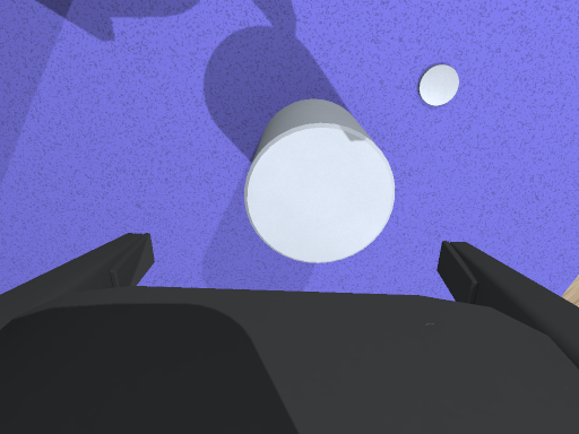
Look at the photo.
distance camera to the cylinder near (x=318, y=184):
146 mm.
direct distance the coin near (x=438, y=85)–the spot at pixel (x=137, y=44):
160 mm.
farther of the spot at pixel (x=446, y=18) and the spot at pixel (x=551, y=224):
The spot at pixel (x=551, y=224).
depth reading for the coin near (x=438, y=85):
196 mm.
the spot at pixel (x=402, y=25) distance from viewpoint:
186 mm.
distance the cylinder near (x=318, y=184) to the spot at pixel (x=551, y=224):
177 mm.
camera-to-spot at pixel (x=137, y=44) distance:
191 mm.
